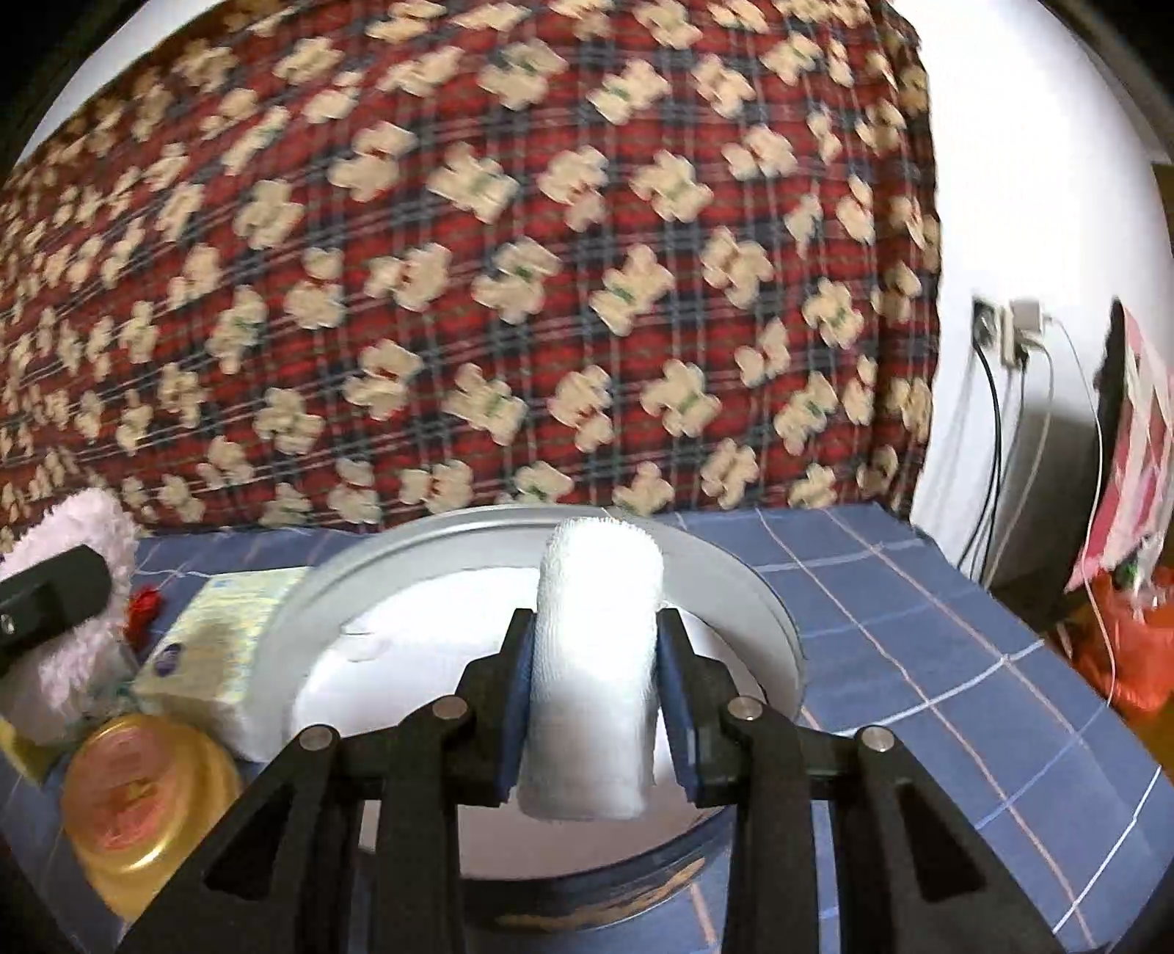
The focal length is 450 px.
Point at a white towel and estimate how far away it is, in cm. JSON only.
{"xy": [593, 693], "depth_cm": 9.3}
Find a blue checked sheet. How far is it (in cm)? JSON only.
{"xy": [907, 647], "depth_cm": 25.5}
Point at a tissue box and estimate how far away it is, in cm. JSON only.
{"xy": [238, 601], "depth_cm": 21.2}
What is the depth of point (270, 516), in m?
0.40
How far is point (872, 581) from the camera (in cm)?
33.8
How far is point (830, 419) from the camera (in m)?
0.45
